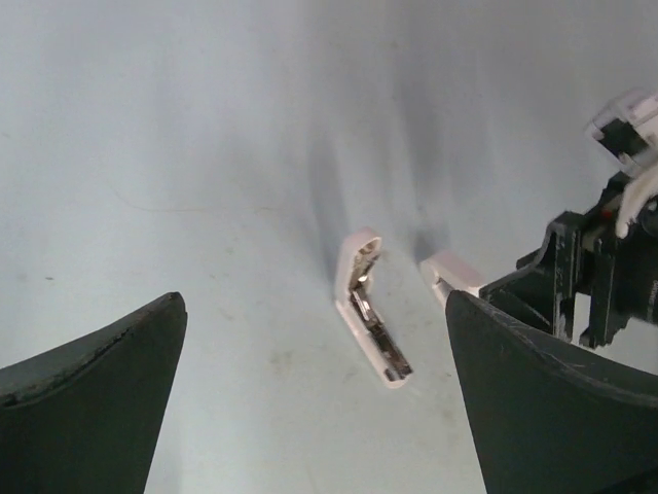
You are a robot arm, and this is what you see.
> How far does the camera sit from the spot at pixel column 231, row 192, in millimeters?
approximately 432 mm
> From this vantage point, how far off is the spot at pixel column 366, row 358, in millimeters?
approximately 432 mm
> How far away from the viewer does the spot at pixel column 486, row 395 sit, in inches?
approximately 4.5 in
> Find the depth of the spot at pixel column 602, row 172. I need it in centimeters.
approximately 58.3 cm
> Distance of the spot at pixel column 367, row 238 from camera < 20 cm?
no
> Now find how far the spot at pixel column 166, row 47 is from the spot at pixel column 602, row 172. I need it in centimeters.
approximately 55.6 cm
